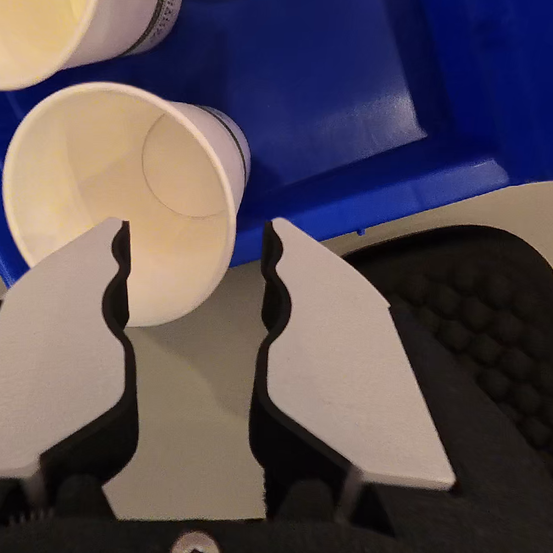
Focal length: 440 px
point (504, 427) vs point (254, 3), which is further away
point (254, 3)
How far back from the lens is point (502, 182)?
188 mm
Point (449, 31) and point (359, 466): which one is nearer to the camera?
point (359, 466)
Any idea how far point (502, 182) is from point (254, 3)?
139 mm
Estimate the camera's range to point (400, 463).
70 mm
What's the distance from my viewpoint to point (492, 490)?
69 mm
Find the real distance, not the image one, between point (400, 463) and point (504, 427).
20 mm
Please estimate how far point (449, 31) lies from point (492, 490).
181 mm
